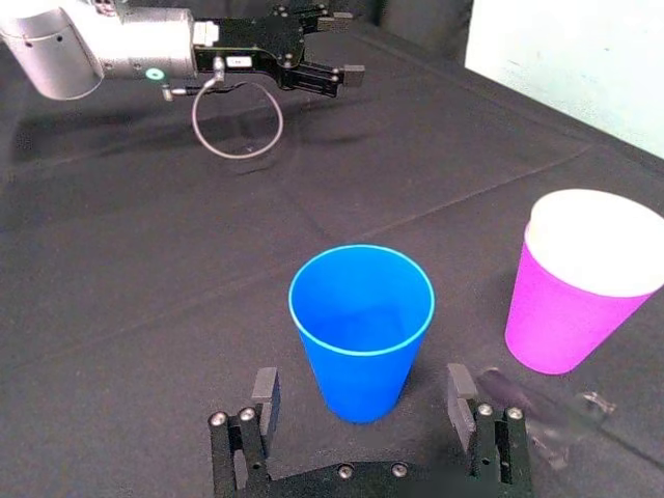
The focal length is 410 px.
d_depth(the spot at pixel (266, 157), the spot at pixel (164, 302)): 5.5in
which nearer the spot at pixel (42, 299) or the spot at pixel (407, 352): the spot at pixel (407, 352)
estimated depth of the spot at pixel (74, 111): 20.6in
